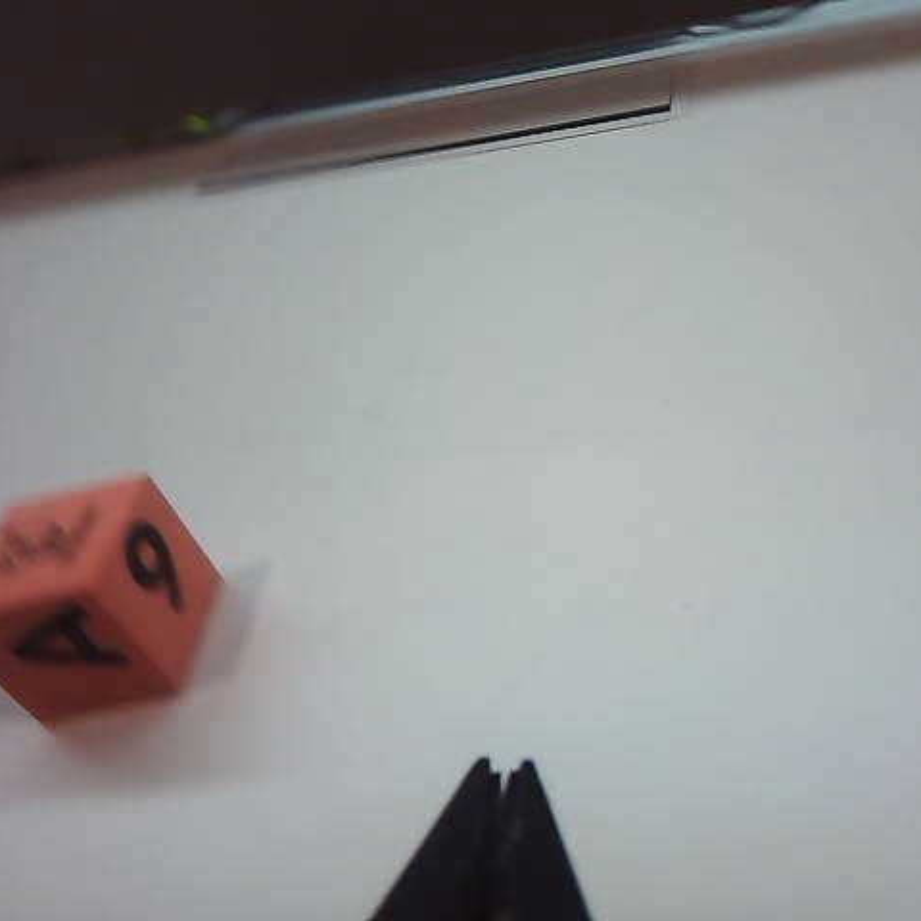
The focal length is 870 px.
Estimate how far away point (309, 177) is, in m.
0.646
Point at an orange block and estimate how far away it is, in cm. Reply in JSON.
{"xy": [93, 595], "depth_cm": 25.0}
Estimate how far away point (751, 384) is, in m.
0.332
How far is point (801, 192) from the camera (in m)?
0.450
